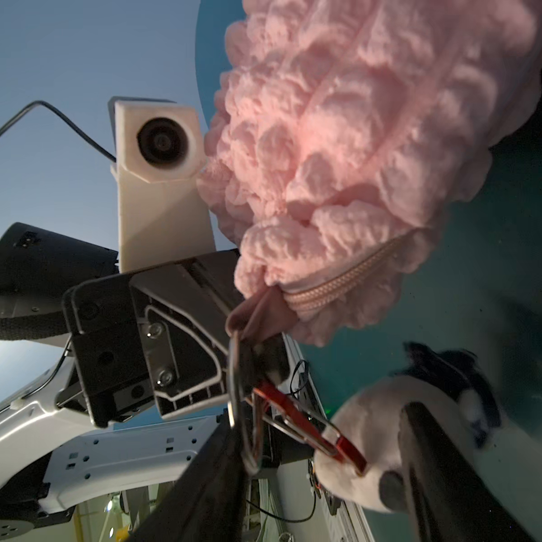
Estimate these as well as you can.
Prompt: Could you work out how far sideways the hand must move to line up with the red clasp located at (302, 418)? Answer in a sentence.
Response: The arm's lateral step to align the jaws with the red clasp located at (302, 418) is 0.5 cm to the left.

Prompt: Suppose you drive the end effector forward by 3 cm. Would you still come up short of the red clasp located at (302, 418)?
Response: No.

